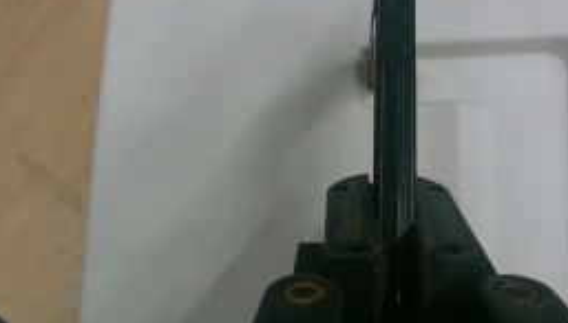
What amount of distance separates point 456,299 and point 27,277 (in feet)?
1.004

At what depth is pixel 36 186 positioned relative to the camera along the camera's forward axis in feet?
1.081

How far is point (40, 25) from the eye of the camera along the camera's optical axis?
366 millimetres

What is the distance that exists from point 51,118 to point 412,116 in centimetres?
30.8

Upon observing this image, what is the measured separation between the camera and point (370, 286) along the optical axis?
0.251 feet

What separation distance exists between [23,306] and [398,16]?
0.993 ft

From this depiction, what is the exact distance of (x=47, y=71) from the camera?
35.4 centimetres

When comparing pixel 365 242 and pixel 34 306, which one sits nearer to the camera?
pixel 365 242

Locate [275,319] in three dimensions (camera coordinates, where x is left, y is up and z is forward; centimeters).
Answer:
(0.1, -2.2, 6.7)

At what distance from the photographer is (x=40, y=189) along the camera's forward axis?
32.9 centimetres

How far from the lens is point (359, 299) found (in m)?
0.077

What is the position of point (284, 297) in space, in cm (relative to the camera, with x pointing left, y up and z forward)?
(0.0, -2.1, 7.2)

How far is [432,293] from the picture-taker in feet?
0.248

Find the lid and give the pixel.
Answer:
[224, 102]

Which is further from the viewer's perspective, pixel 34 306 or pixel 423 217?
pixel 34 306

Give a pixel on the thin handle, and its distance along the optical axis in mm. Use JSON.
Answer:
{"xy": [396, 78], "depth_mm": 95}

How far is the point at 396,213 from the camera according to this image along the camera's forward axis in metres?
0.090

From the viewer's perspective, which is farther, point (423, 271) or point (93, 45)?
point (93, 45)

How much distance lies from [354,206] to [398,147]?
0.048ft
